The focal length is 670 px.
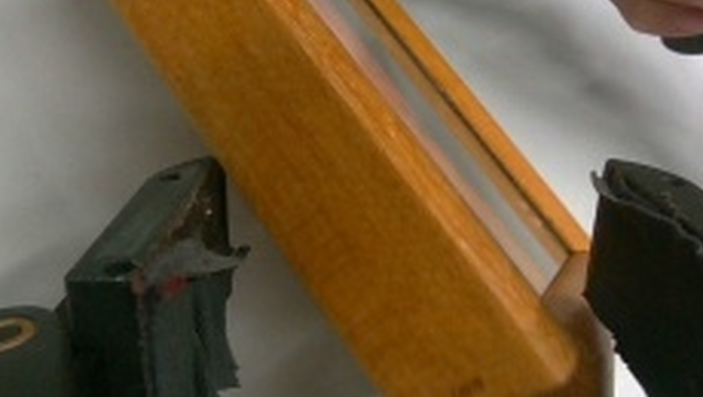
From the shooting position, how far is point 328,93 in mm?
87

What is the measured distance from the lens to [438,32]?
23.3cm

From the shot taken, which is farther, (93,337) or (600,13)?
(600,13)

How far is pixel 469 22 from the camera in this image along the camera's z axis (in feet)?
0.794

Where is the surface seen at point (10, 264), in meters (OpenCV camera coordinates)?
(-0.072, 0.014, 0.140)

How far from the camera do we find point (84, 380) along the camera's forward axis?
0.068 metres

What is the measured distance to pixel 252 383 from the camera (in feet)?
0.483

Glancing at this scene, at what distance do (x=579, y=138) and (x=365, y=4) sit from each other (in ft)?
0.322

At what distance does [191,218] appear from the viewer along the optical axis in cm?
8.5

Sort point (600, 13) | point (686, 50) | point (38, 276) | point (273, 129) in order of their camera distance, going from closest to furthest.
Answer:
point (273, 129) < point (38, 276) < point (686, 50) < point (600, 13)

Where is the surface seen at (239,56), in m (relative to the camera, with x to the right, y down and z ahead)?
(-0.015, -0.020, 0.091)

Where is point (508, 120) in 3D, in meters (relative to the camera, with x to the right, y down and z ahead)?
(0.053, -0.026, 0.223)

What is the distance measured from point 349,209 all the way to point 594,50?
212mm

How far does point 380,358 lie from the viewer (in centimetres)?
8.5

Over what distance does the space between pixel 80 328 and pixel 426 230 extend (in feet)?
0.136

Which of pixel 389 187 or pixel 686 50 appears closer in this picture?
pixel 389 187

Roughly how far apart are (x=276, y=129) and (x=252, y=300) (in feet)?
0.250

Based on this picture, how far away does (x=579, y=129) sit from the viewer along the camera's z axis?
0.235m

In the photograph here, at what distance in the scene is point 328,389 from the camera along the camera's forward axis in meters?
0.153

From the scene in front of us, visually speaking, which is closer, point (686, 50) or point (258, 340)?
point (258, 340)

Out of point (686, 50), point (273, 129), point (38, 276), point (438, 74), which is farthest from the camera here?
point (686, 50)

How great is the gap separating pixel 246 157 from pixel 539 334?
4.5cm

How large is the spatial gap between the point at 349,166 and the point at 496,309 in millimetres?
26
